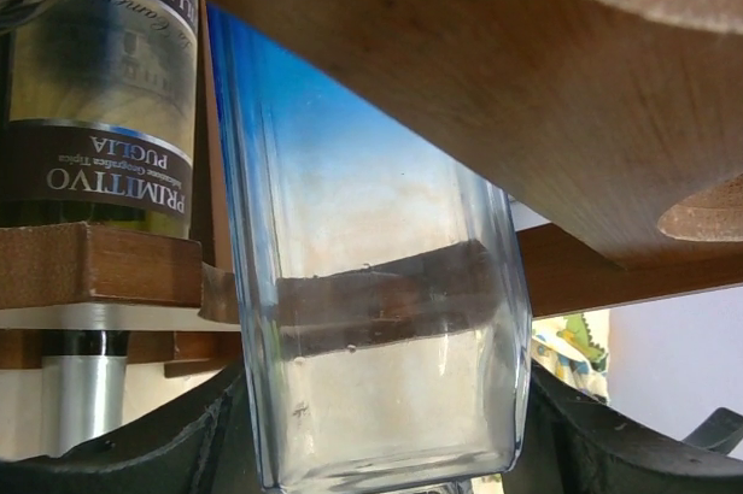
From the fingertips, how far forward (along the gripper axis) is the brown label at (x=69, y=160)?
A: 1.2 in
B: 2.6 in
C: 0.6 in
B: 2.6 in
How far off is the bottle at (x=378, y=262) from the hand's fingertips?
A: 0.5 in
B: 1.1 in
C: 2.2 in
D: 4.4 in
C: 2.2 in
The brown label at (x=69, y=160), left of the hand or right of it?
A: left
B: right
A: left
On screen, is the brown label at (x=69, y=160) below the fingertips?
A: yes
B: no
B: no
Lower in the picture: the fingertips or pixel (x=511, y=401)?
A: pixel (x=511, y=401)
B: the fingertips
A: pixel (x=511, y=401)
